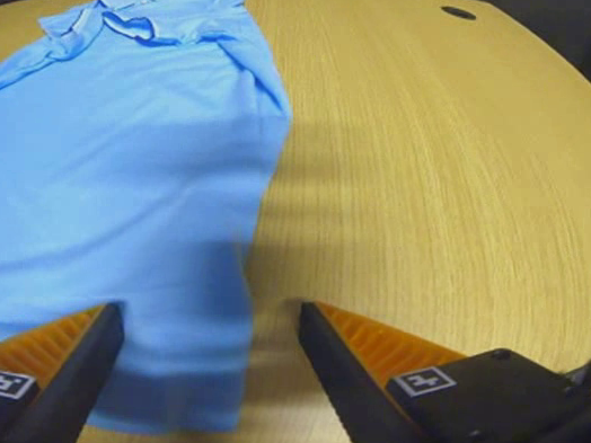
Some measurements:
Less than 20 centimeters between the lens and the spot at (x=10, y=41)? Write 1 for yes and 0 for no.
0
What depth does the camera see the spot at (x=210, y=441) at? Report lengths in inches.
approximately 4.7 inches
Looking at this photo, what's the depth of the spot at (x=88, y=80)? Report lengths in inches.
approximately 8.9 inches
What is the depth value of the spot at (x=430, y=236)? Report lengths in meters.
approximately 0.190 meters
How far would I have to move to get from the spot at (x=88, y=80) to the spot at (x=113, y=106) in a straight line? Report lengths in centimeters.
approximately 5.6 centimeters
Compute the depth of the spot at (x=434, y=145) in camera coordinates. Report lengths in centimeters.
approximately 23.1 centimeters
